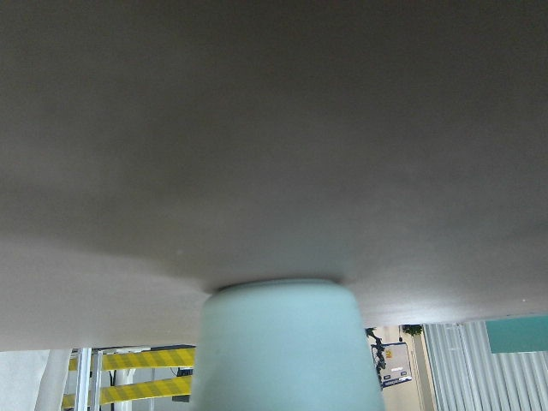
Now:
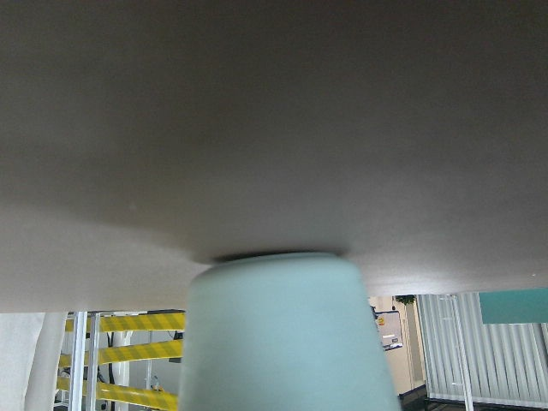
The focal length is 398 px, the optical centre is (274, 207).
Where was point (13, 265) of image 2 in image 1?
[59, 296]
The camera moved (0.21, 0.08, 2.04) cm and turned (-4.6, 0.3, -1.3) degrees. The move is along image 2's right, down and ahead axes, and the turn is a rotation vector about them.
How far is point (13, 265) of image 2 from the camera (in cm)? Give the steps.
Match in image 1: (59, 296)
Lens distortion: small
Corrected for the turn = (59, 296) rotated by (4.6, -0.3, 1.3) degrees = (58, 258)
Shift in x = 58 − 13 = 45 px
Pixels from centre = 58 − 274 = -216 px
Depth = (focal length × move right − pixels from centre × move ahead) / shift = (398 × 0.21 − (-216) × 2.04) / 45 = (83.58 − (-440.64)) / 45 = 524.22 / 45 = 11.6 cm
